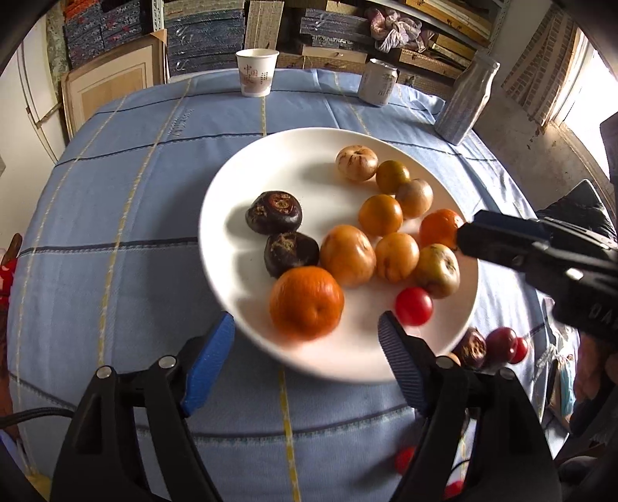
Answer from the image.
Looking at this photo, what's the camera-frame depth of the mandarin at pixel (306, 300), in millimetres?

130 mm

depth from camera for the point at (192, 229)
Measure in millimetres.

201 mm

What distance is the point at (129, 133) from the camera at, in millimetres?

265 mm

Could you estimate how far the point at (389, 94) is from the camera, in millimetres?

360 mm

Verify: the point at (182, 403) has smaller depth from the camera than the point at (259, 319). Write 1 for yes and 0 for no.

1

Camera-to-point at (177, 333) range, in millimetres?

156 mm

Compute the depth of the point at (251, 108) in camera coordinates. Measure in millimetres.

319 mm

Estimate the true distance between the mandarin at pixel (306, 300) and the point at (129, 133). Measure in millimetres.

383 mm

